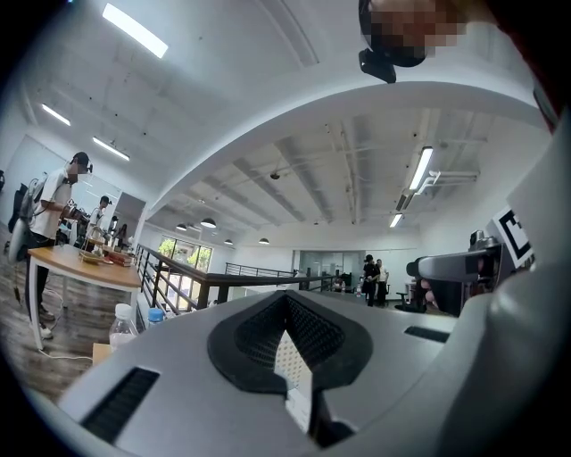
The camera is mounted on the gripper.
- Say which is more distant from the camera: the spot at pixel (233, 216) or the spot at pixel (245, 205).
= spot at pixel (233, 216)
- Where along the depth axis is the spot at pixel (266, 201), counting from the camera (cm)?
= 521
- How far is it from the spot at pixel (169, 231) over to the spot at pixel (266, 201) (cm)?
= 486
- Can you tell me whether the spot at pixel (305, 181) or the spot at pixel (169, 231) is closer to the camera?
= spot at pixel (305, 181)
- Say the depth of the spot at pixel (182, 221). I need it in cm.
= 582
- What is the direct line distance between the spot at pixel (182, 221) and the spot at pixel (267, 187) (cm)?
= 487
